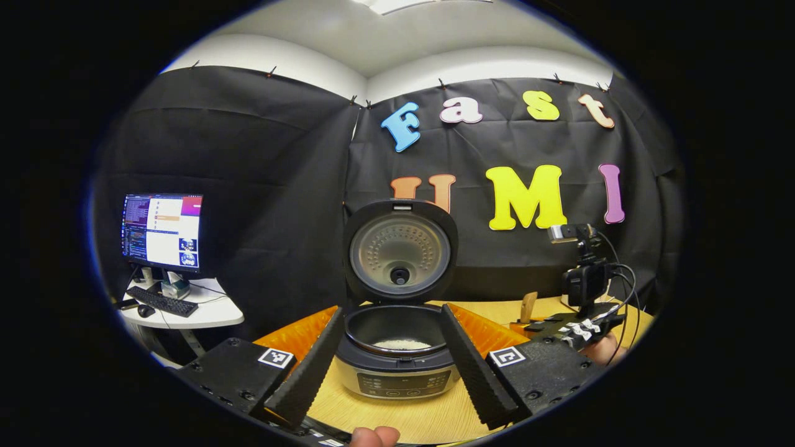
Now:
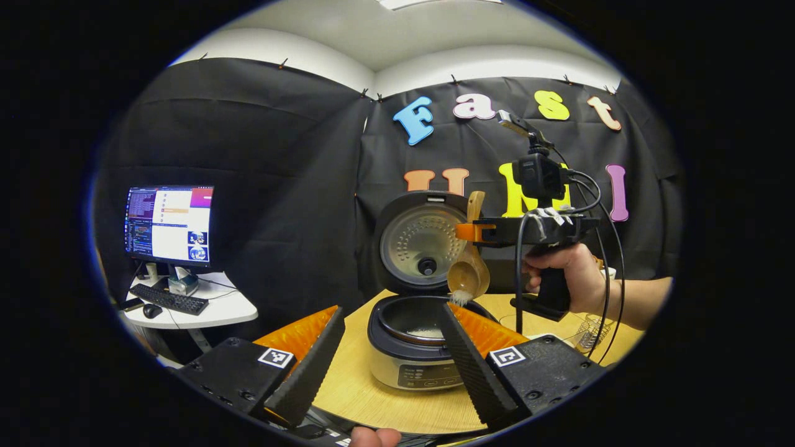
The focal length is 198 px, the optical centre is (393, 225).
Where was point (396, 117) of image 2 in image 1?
[384, 123]
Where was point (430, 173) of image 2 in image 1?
[417, 180]
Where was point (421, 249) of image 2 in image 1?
[392, 258]
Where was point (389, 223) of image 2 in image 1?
[357, 232]
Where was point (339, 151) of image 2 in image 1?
[327, 159]
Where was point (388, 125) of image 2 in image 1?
[376, 132]
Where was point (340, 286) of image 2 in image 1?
[327, 293]
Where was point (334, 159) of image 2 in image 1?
[322, 168]
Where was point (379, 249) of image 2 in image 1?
[349, 258]
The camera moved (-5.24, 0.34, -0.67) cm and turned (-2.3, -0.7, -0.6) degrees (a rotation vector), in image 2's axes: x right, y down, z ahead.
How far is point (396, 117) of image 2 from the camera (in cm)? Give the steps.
Same point in image 1: (384, 123)
Lens distortion: too large to triangulate
Depth by eye ≈ 98.7 cm
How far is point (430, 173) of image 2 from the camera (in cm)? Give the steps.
Same point in image 1: (417, 180)
Lens distortion: too large to triangulate
Depth by eye ≈ 88.6 cm
